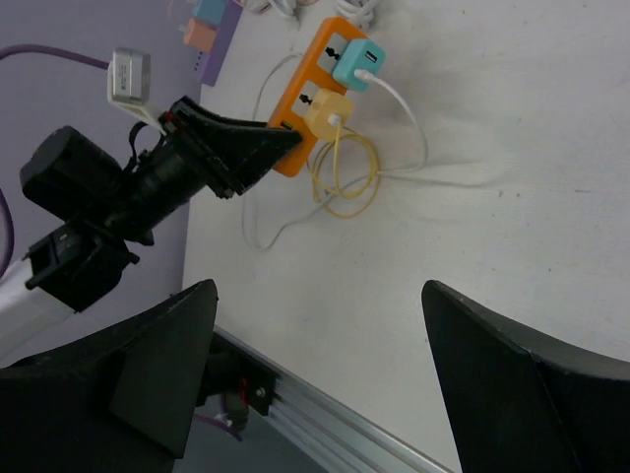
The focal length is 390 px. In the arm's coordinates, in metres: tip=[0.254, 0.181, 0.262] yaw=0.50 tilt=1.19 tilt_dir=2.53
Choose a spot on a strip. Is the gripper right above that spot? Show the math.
Strip: pixel (288, 164)
Spot straight below the gripper: (545, 286)
Error right in the image ≈ -0.203 m
Error up in the image ≈ 0.127 m
Image right, in the arm's axes = (cos(yaw), sin(yaw)) = (cos(0.50), sin(0.50)) = (0.878, 0.479)
Image up, in the arm's axes = (-sin(yaw), cos(yaw)) = (-0.479, 0.878)
Move = error right · image right + error up · image up = -0.203 · (0.878, 0.479) + 0.127 · (-0.479, 0.878) = (-0.239, 0.014) m
Target = tip + move = (0.254, 0.181) + (-0.239, 0.014) = (0.015, 0.195) m
Length of the move = √((-0.239)² + 0.014²) = 0.239 m
Lined up (within 0.02 m)? 0.239 ≥ 0.02, so no
